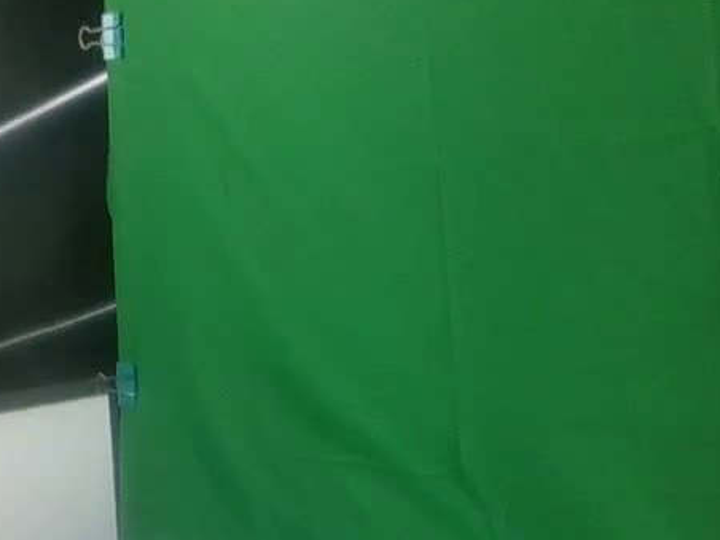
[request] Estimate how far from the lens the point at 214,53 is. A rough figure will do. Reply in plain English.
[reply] The point at 214,53 is at a depth of 100 centimeters.
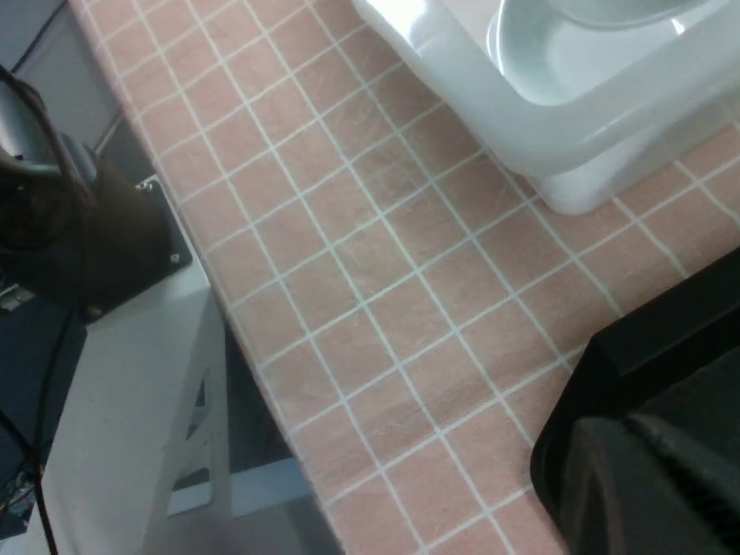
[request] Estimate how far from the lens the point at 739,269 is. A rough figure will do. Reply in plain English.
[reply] The point at 739,269 is at a depth of 35 centimeters.
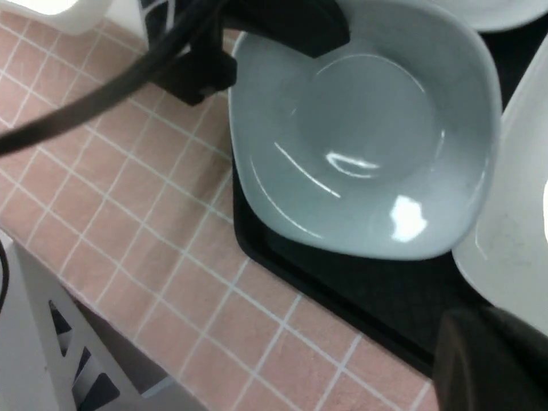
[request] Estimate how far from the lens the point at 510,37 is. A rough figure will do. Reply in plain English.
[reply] The point at 510,37 is at a depth of 32 centimeters.
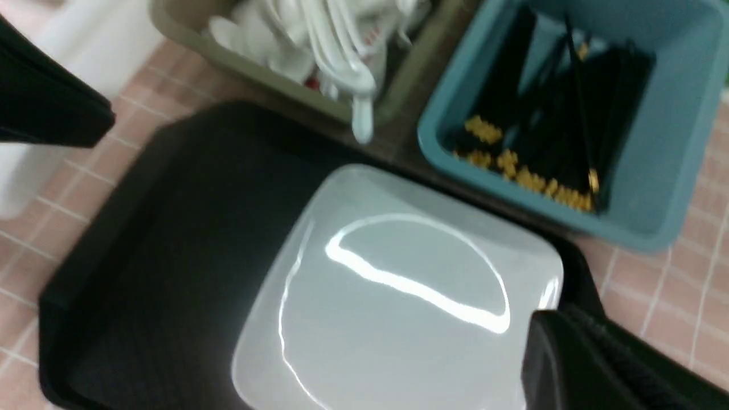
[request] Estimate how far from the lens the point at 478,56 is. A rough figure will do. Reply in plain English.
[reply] The point at 478,56 is at a depth of 47 centimeters.
